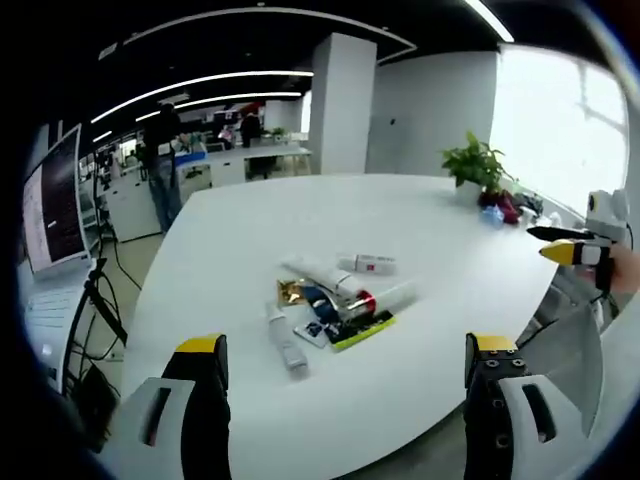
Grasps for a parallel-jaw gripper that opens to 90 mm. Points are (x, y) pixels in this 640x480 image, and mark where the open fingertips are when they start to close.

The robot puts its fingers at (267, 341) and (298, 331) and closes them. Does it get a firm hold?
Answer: Yes

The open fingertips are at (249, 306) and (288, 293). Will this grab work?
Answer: No

